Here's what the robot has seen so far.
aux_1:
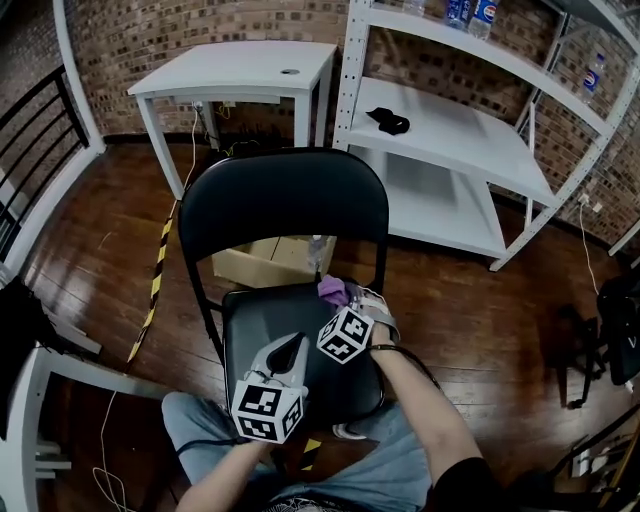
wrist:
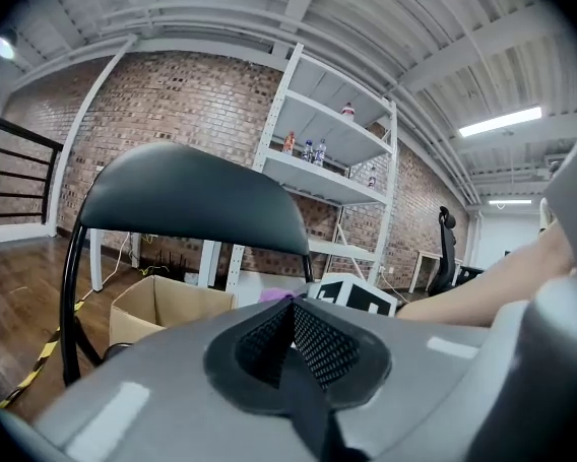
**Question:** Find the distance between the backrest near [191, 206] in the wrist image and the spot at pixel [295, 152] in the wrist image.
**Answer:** about 1396 millimetres

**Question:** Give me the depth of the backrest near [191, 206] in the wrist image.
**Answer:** about 230 millimetres

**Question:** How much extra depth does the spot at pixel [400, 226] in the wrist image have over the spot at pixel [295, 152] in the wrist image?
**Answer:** about 604 millimetres

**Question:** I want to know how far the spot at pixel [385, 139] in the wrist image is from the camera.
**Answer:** about 1107 millimetres

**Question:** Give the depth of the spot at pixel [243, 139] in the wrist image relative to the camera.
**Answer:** about 1247 millimetres

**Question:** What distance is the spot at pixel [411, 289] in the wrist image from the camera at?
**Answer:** about 2285 millimetres

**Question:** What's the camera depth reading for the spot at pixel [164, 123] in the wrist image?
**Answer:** about 998 millimetres

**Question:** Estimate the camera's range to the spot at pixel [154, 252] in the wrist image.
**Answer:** about 1083 millimetres

